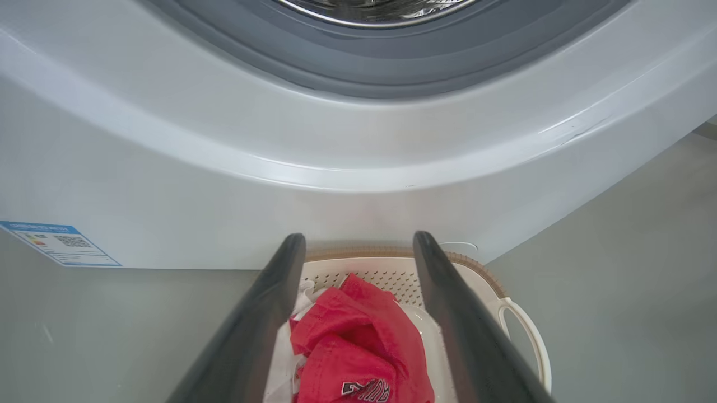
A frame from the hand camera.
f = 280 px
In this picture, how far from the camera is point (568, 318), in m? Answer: 0.477m
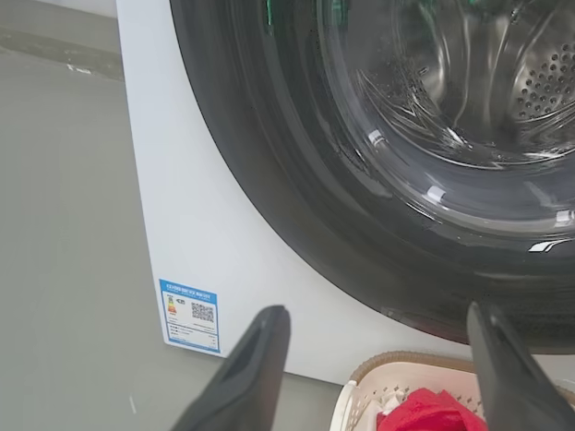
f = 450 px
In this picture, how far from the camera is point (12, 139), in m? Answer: 0.950m
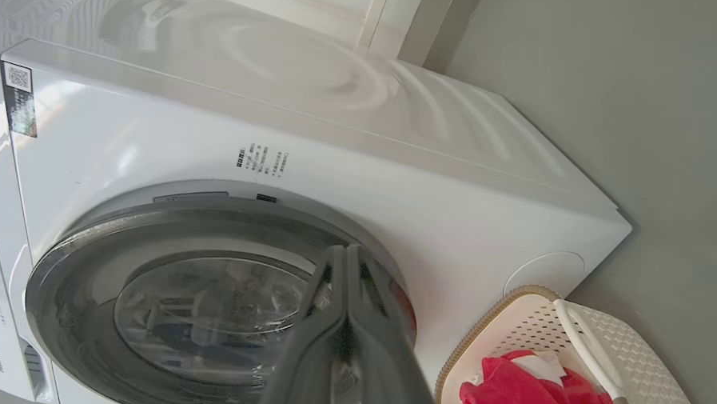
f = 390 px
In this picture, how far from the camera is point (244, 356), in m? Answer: 0.628m
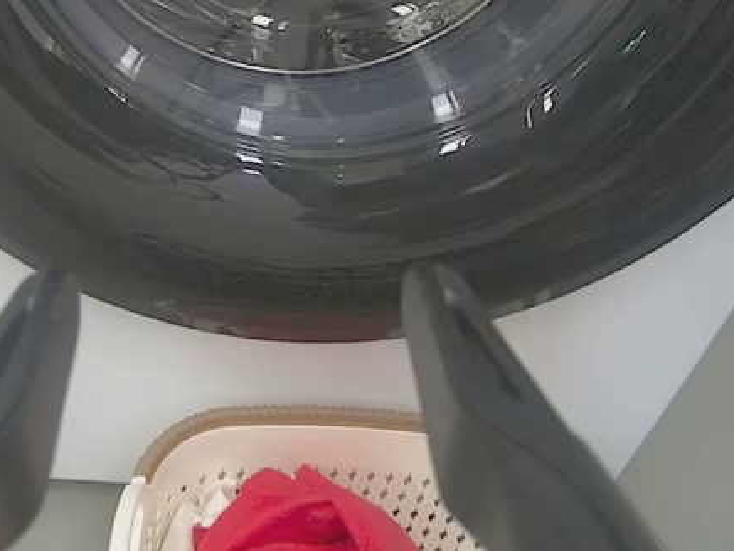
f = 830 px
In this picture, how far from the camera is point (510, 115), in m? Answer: 0.405m
